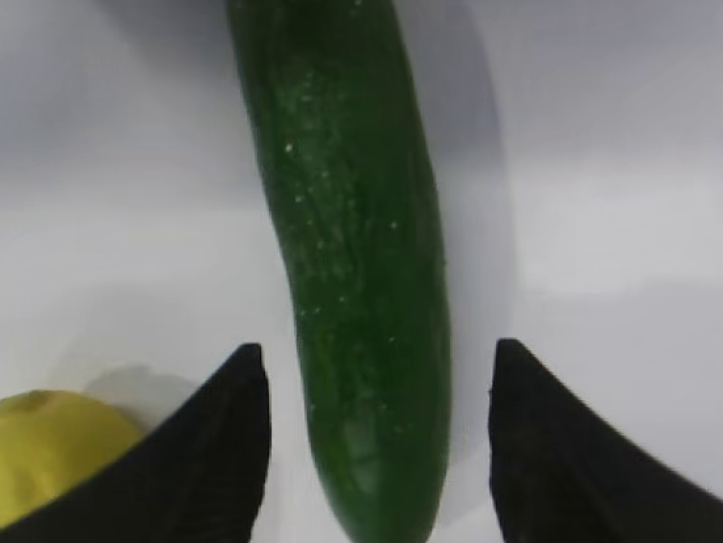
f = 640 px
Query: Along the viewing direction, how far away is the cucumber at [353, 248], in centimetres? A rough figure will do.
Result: ~14cm
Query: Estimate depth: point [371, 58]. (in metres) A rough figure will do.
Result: ~0.13m
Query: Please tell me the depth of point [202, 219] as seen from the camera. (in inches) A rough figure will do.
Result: ~7in
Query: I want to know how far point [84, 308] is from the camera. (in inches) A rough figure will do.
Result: ~7in
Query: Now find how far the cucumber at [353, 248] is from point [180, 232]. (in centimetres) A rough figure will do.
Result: ~7cm
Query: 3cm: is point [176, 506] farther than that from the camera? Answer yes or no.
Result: yes
